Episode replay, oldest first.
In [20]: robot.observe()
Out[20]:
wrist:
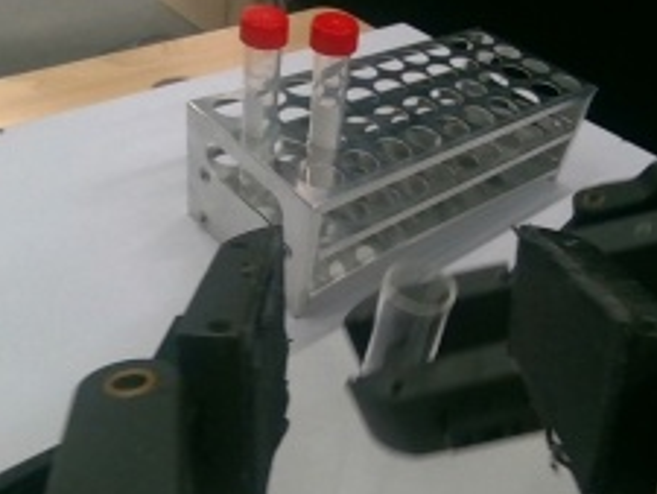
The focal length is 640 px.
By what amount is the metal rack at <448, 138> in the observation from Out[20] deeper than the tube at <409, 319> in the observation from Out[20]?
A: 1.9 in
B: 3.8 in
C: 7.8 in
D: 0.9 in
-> C
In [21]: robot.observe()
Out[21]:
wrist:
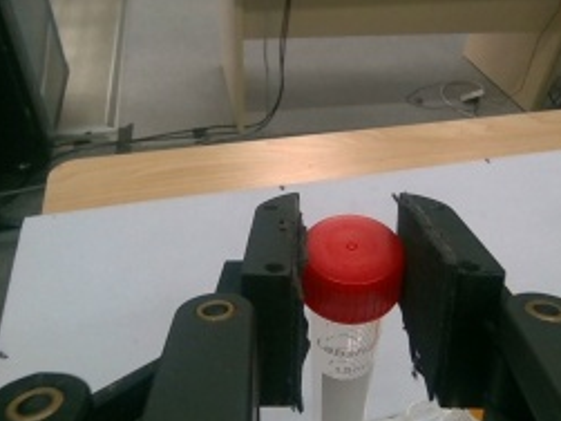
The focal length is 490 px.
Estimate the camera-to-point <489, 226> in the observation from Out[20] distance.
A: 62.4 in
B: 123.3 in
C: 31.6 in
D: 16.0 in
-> D
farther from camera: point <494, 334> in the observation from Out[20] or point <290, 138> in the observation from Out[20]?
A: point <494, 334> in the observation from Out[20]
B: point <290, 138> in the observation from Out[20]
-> B
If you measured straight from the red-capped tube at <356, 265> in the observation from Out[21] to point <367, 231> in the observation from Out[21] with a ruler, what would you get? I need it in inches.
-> 0.6 in.
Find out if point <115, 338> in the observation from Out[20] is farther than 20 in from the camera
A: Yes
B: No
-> B
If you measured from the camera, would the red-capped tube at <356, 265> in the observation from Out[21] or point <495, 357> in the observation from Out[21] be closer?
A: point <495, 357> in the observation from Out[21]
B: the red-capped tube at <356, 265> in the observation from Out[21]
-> A
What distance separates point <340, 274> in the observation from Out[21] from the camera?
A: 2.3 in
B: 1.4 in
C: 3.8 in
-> C
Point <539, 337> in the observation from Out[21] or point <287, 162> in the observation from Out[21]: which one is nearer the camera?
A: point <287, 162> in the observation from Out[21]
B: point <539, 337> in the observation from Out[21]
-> B
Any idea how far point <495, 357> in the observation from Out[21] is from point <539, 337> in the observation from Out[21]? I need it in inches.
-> 0.5 in.
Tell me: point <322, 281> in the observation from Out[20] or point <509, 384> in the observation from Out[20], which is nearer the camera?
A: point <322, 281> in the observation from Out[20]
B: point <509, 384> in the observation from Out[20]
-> B
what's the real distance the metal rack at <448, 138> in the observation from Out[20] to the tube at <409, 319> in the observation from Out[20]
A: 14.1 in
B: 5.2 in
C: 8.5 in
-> C
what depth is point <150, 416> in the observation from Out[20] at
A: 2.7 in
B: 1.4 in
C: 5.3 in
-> A
